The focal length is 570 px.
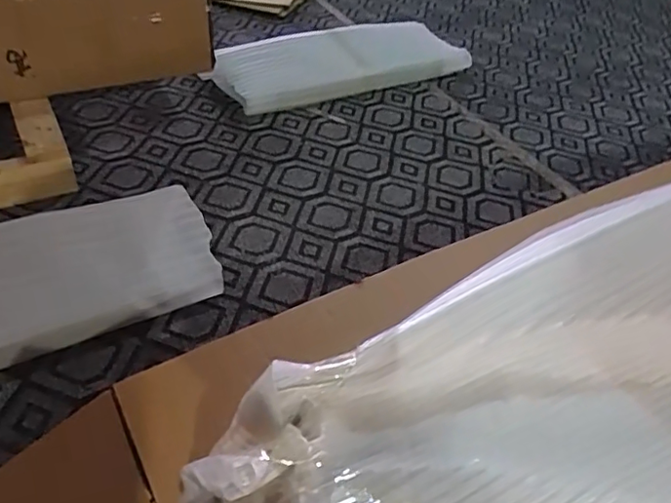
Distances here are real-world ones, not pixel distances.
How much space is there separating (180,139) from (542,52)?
1.20 meters

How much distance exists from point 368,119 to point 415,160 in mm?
190

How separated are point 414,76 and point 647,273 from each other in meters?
1.11

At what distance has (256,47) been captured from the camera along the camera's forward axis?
1586mm

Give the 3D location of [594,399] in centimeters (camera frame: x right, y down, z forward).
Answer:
(27.8, 15.8, 61.6)

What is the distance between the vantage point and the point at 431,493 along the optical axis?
49.3 cm

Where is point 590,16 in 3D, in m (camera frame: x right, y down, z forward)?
(0.944, -0.872, 2.126)

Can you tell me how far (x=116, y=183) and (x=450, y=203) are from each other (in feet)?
2.34

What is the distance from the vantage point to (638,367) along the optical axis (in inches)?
25.23

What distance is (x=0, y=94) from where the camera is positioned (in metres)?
1.21

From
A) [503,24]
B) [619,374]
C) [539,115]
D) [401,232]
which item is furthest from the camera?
[503,24]

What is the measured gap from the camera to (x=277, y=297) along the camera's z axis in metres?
1.02

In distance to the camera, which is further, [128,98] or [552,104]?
[552,104]

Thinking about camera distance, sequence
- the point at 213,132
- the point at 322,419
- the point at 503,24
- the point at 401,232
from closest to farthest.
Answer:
the point at 322,419 → the point at 401,232 → the point at 213,132 → the point at 503,24

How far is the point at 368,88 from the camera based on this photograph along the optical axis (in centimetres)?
156.4

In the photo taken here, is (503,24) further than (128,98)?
Yes

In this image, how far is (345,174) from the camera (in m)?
1.29

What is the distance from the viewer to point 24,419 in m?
0.80

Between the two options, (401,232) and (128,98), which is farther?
(128,98)

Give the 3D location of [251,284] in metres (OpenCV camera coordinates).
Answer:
(-0.152, 0.059, 1.038)

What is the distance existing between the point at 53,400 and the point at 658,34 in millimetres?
2184

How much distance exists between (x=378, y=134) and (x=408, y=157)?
0.365 feet

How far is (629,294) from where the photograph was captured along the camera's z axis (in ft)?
2.10
